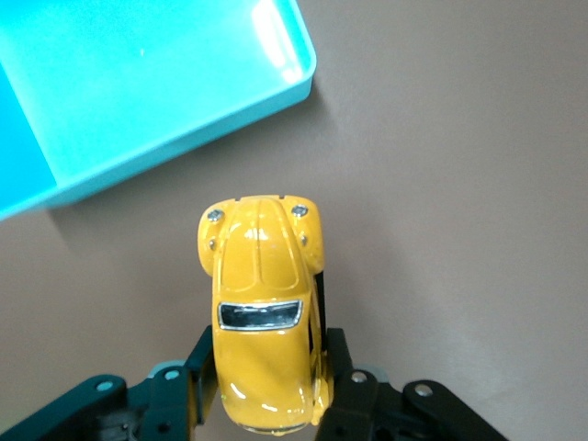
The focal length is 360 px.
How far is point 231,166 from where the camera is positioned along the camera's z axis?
0.375 metres

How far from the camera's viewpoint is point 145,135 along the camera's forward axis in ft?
1.237

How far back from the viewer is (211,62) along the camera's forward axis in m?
0.360

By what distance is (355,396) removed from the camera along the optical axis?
4.19 inches

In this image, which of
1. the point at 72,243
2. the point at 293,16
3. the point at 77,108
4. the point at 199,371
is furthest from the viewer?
the point at 72,243

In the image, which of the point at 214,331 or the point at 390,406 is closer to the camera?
the point at 390,406

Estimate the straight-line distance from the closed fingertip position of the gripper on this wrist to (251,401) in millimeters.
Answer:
32

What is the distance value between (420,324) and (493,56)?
0.277 metres

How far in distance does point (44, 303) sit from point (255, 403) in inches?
16.07

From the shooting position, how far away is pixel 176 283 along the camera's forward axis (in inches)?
15.80

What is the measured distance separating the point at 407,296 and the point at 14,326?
468 mm

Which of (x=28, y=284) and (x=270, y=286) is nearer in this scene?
(x=270, y=286)

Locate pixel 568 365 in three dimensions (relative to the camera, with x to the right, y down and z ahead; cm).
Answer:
(28.4, 14.8, 37.0)

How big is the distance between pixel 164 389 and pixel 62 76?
0.399 m

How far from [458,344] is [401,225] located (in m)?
0.143

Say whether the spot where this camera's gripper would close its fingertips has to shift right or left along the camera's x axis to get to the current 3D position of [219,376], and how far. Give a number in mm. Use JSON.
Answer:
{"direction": "left", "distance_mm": 20}

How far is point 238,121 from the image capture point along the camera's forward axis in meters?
0.320

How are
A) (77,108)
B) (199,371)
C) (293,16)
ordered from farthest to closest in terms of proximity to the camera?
1. (77,108)
2. (293,16)
3. (199,371)

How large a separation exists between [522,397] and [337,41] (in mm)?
419

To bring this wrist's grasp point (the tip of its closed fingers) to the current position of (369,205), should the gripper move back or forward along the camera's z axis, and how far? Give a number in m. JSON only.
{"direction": "forward", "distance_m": 0.203}

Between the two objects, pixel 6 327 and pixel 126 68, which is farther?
pixel 6 327

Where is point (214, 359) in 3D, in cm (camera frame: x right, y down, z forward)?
(-3.3, 5.3, 14.0)

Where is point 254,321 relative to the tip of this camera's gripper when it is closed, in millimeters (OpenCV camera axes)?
(-5, -27, -36)

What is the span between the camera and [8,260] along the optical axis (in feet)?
1.373

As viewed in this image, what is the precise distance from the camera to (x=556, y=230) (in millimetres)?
353

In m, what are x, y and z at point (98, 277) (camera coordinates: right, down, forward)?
(-0.230, 0.062, 0.410)

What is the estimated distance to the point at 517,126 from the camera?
343mm
